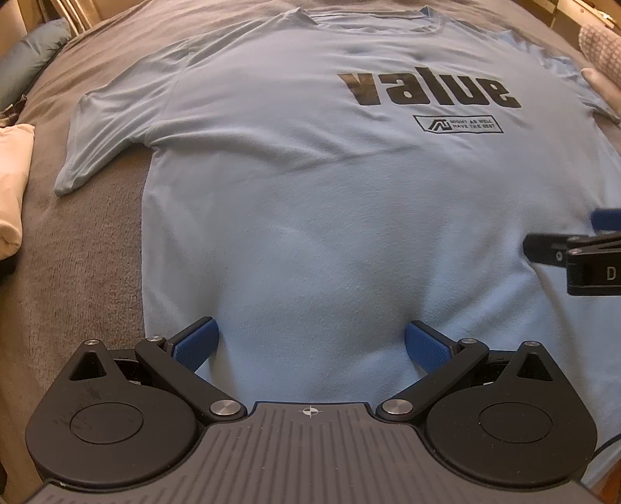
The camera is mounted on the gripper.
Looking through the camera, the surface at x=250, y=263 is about 0.152 meters away.
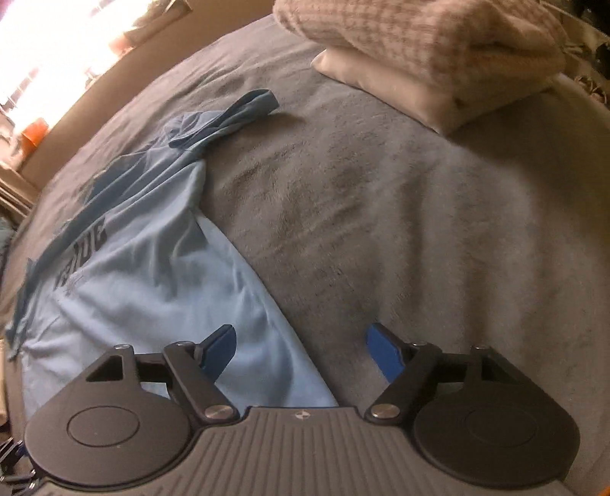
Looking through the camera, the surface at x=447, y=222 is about 0.161 meters away.
